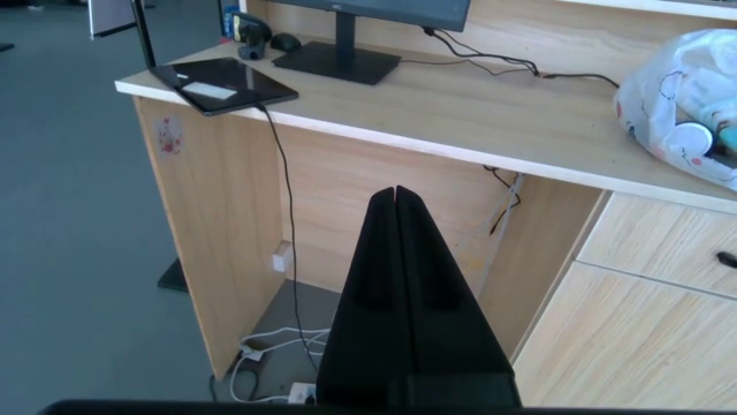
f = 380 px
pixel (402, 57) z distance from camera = 87.4 cm
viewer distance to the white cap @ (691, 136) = 54.7 cm
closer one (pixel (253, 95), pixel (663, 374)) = pixel (253, 95)
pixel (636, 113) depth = 62.0 cm
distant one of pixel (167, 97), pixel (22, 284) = pixel (22, 284)
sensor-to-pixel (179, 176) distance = 80.5 cm
